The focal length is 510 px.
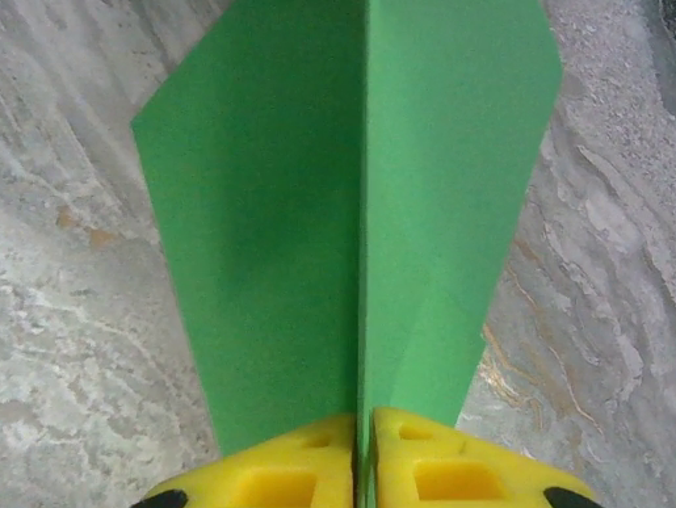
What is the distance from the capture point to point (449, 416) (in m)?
0.122

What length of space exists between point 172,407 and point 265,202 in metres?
0.048

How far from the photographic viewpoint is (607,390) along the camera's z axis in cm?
14.2

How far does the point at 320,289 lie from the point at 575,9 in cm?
15.5

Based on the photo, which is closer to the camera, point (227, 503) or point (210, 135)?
point (227, 503)

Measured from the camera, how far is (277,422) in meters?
0.107

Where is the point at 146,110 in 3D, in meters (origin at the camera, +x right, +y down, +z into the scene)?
(-0.044, -0.033, 0.118)

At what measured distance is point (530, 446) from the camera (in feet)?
0.422

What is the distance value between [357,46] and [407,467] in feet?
0.339

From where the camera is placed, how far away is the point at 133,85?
0.388 feet

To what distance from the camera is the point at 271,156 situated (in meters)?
0.122

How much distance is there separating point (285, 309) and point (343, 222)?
0.024 m

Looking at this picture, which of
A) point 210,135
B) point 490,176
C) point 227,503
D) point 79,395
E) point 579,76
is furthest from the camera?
point 579,76

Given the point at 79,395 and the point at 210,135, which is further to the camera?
the point at 210,135

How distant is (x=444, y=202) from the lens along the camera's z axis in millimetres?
131

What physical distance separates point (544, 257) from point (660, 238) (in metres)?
0.054

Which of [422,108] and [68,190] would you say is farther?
[422,108]

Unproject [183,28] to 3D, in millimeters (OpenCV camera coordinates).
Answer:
(-38, -56, 127)

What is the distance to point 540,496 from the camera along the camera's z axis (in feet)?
0.202

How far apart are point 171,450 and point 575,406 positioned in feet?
0.339

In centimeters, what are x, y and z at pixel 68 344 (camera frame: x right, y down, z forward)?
(-5.1, 1.7, 10.0)

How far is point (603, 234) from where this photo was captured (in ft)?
0.521

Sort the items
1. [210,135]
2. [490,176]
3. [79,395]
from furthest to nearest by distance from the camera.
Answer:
[490,176], [210,135], [79,395]
